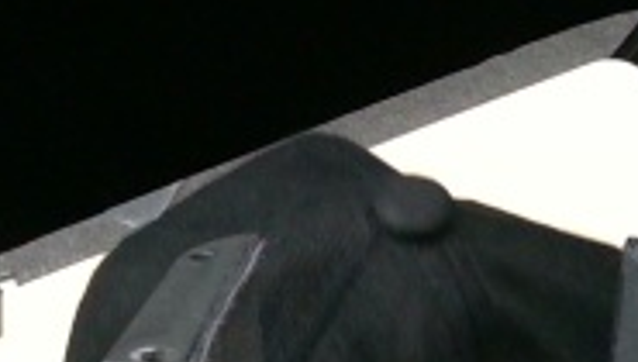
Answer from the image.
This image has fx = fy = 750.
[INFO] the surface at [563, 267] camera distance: 5.6 inches.
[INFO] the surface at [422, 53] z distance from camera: 51.9 inches.
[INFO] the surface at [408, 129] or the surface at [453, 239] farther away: The surface at [408, 129].
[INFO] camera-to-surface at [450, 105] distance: 62.2 inches.
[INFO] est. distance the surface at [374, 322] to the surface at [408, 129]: 55.0 inches.
